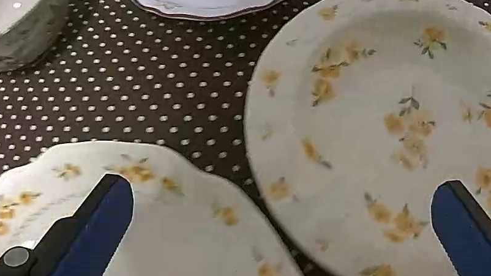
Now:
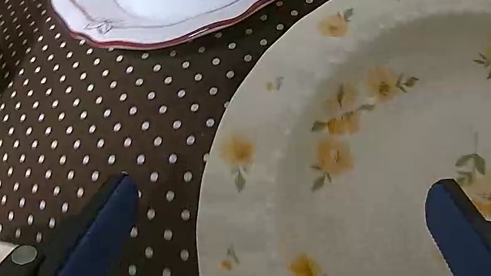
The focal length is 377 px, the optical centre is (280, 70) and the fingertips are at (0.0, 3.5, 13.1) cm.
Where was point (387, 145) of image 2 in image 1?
[356, 87]
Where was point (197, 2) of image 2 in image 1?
out of view
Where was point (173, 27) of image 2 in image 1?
[220, 9]
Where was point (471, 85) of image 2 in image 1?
[411, 57]
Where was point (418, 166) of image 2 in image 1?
[376, 101]
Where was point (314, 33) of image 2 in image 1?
[315, 17]
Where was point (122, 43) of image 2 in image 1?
[186, 15]
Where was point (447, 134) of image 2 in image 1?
[394, 84]
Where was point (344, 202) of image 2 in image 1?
[331, 115]
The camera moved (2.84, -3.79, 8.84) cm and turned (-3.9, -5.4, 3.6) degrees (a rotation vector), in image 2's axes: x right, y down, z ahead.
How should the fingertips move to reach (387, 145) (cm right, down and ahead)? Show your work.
In image 1: (356, 87)
Lens distortion: small
Without the rotation = (356, 87) rotated by (3.9, 5.4, -3.6) degrees = (394, 55)
Shift in y = 55 − 145 = -90 px
Pixels from centre = 55 − 70 = -15 px
Depth = (focal length × move down − pixels from centre × move ahead) / shift = (377 × (-3.79) − (-15) × 8.84) / (-90) = (-1428.83 − (-132.6)) / (-90) = -1296.23 / (-90) = 14.4 cm
Right of the camera ≈ 4.3 cm
Down from the camera ≈ 3.0 cm
Offset = (right, down, depth) − fingertips = (4.3, 3.0, 14.4) − (0.0, 3.5, 13.1) = (4.3, -0.5, 1.3) cm
Between the fingers? maybe
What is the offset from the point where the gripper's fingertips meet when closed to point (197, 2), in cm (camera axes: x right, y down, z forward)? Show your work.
In image 1: out of view, so can't triangulate
Estimated depth ≈ 20.0 cm
Right of the camera = (x − centre x) × depth / focal length = (197 − 280) × 20.0 / 377 = -4.4 cm
Down from the camera = (y − centre y) × depth / focal length = (2 − 70) × 20.0 / 377 = -3.6 cm
Offset = (right, down, depth) − fingertips = (-4.4, -3.6, 20.0) − (0.0, 3.5, 13.1) = (-4.4, -7.1, 6.9) cm
Between the fingers? no
